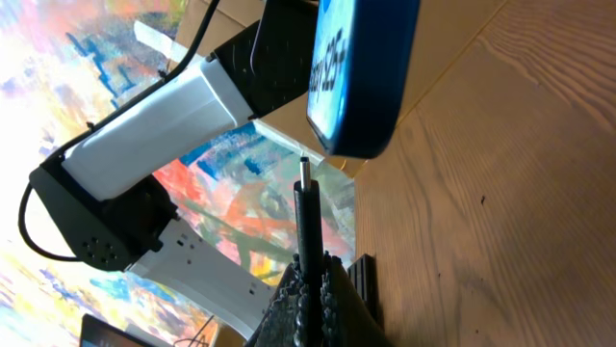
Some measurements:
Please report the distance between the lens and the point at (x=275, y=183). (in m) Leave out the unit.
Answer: 1.015
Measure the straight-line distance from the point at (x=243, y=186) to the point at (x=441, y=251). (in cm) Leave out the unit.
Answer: 71.7
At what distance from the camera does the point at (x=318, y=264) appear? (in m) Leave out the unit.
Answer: 0.088
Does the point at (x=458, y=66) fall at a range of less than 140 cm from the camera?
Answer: yes
